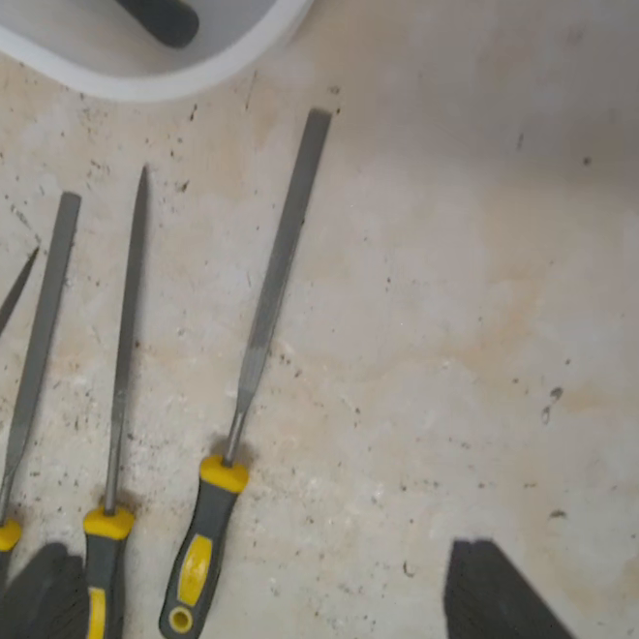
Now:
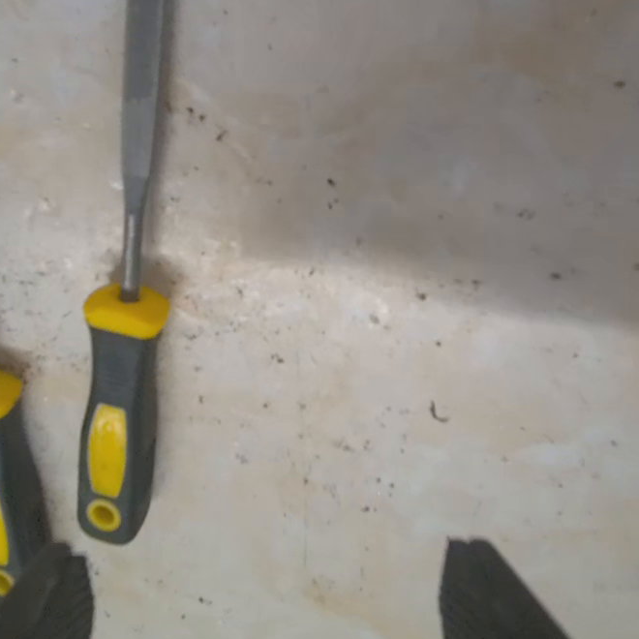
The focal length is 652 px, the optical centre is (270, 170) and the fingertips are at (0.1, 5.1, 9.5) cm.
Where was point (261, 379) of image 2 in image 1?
[297, 533]
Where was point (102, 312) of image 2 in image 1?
[211, 470]
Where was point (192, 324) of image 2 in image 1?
[258, 489]
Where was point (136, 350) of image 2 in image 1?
[227, 500]
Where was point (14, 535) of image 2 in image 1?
[107, 633]
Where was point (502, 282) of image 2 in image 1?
[451, 485]
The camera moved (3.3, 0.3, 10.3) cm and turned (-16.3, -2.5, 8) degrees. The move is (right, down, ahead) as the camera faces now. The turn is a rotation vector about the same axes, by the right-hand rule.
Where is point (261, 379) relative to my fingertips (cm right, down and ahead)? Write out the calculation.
In image 1: (297, 533)
Lens distortion: small
Without the rotation = (297, 533) rotated by (16.3, 2.5, -8) degrees = (355, 311)
Parallax in x = 355 - 261 = 94 px
Pixels from centre = 355 - 270 = 85 px
Depth = (focal length × move right - pixels from centre × move ahead) / parallax = (652 × 3.3 - 85 × 10.3) / 94 = (2151.6 - 875.5) / 94 = 1276.1 / 94 = 13.6 cm
Right of the camera ≈ -0.2 cm
Down from the camera ≈ 4.0 cm
From the fingertips = (right, down, depth) - fingertips = (-0.2, 4.0, 13.6) - (0.1, 5.1, 9.5) = (-0.3, -1.1, 4.1) cm
Between the fingers? no
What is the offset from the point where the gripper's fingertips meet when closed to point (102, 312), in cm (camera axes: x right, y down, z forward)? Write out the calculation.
In image 1: (211, 470)
Lens distortion: small
Without the rotation = (211, 470) rotated by (16.3, 2.5, -8) degrees = (270, 269)
Parallax in x = 270 - 102 = 168 px
Pixels from centre = 270 - 270 = 0 px
Depth = (focal length × move right - pixels from centre × move ahead) / parallax = (652 × 3.3 - 0 × 10.3) / 168 = (2151.6 - 0) / 168 = 2151.6 / 168 = 12.8 cm
Right of the camera ≈ -3.3 cm
Down from the camera ≈ 2.6 cm
From the fingertips = (right, down, depth) - fingertips = (-3.3, 2.6, 12.8) - (0.1, 5.1, 9.5) = (-3.4, -2.5, 3.3) cm
Between the fingers? no
